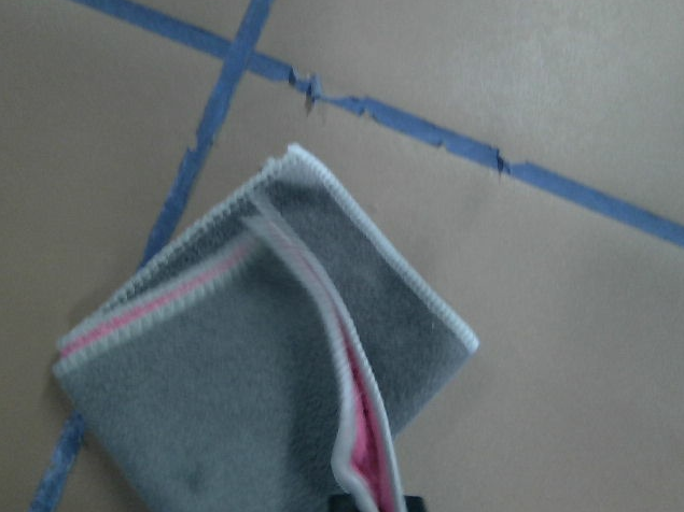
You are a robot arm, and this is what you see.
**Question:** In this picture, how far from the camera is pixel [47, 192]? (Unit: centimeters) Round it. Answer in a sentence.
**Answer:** The distance between the lens and pixel [47, 192] is 21 cm.

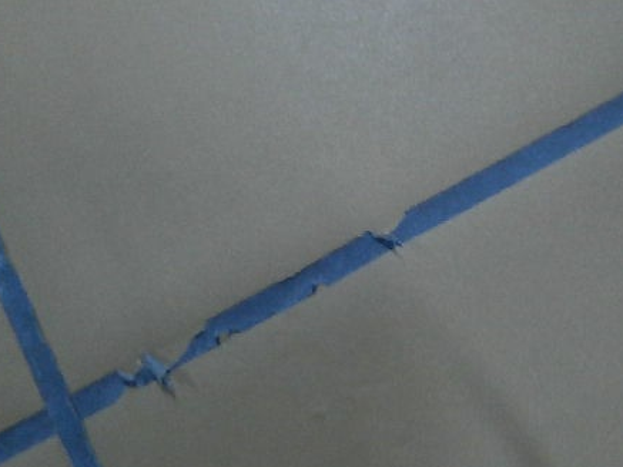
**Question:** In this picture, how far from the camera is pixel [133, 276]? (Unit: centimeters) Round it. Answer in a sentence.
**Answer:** The distance between the lens and pixel [133, 276] is 24 cm.

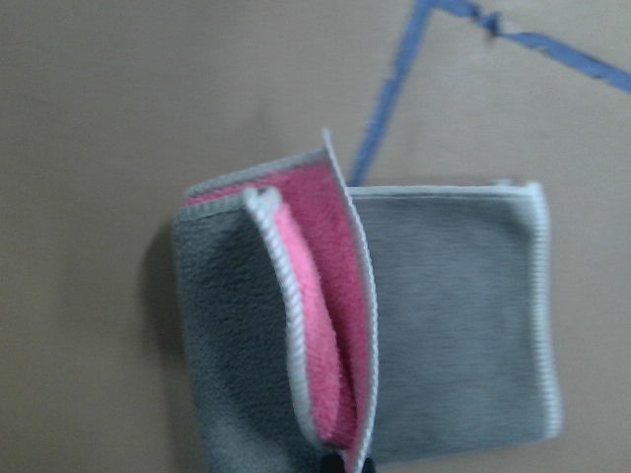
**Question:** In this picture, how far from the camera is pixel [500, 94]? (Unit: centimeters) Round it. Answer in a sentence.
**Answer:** The distance between the lens and pixel [500, 94] is 22 cm.

